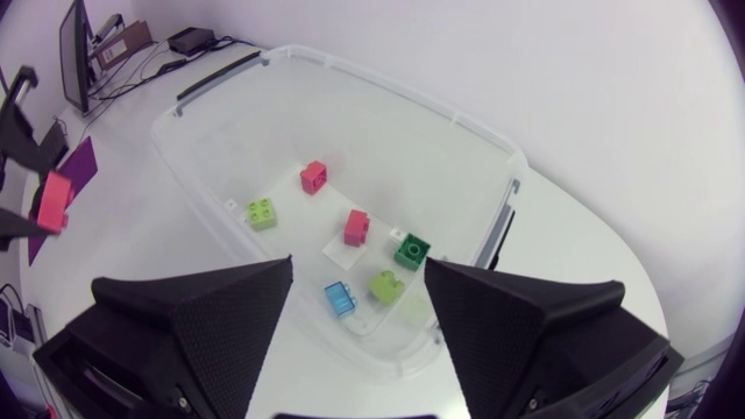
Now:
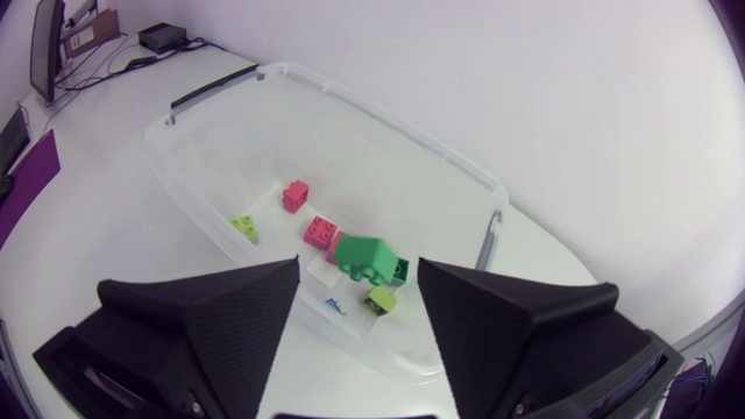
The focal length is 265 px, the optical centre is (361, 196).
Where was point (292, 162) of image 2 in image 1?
[310, 143]
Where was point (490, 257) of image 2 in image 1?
[506, 235]
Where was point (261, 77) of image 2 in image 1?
[266, 62]
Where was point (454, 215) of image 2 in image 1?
[471, 188]
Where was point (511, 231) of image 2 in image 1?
[551, 210]
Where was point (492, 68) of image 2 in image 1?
[515, 32]
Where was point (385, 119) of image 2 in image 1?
[387, 88]
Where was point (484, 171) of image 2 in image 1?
[499, 135]
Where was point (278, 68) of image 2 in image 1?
[282, 51]
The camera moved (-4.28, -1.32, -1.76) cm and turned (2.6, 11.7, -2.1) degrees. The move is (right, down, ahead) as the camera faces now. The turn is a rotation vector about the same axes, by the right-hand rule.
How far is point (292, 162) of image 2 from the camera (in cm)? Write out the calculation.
In image 1: (310, 143)
Lens distortion: small
Corrected for the turn = (310, 143) rotated by (-2.6, -11.7, 2.1) degrees = (253, 150)
Shift in x = 253 - 292 = -39 px
Pixels from centre = 253 - 361 = -108 px
Depth = (focal length · move right - pixels from centre · move ahead) / shift = (265 · (-4.28) - (-108) · (-1.76)) / (-39) = (-1134.2 - 190.08) / (-39) = -1324.28 / (-39) = 34.0 cm
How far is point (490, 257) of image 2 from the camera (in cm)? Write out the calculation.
In image 1: (506, 235)
Lens distortion: too large to triangulate
Depth ≈ 18.5 cm
